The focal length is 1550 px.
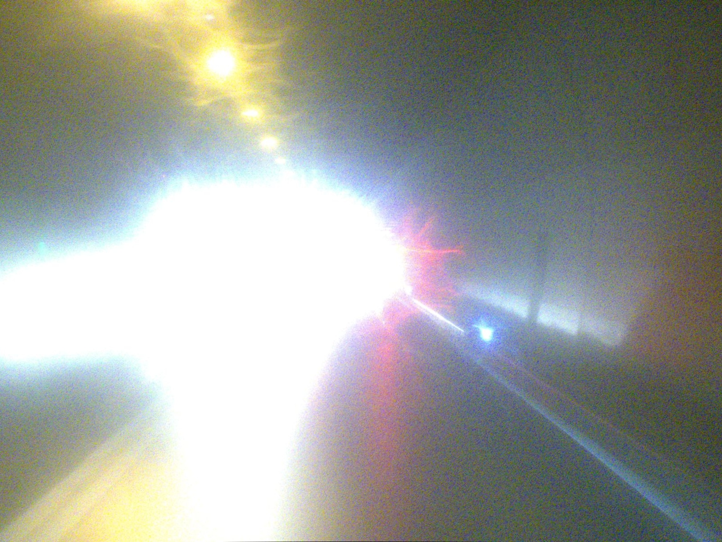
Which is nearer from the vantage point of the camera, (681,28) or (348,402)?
(681,28)

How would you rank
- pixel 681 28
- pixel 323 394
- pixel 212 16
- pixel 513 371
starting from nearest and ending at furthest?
pixel 681 28 < pixel 513 371 < pixel 212 16 < pixel 323 394

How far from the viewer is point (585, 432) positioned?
12.5m

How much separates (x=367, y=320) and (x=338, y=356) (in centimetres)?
83

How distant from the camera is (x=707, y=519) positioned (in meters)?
8.62

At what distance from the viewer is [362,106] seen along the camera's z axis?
40.4m

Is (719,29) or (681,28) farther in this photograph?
(681,28)

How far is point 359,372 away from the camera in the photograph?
27.5 metres

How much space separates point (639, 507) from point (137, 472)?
341cm

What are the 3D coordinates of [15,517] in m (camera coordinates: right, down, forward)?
(-1.86, 1.32, 8.32)

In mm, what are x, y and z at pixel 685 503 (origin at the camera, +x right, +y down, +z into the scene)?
(1851, 1317, 8831)

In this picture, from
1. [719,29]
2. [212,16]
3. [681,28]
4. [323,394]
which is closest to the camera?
[719,29]

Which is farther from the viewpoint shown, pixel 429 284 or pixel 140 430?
pixel 429 284

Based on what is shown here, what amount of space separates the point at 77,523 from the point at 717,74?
870cm

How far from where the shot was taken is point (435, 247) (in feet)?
90.6

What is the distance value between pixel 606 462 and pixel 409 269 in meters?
16.6

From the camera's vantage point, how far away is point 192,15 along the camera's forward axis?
887 inches

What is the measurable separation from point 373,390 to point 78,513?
1877 cm

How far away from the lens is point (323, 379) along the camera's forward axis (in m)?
27.5

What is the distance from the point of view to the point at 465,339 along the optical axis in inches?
990

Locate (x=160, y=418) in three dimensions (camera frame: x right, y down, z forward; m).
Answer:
(-1.77, 1.30, 13.68)

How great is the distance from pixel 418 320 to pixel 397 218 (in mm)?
1840

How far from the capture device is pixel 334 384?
27534 millimetres
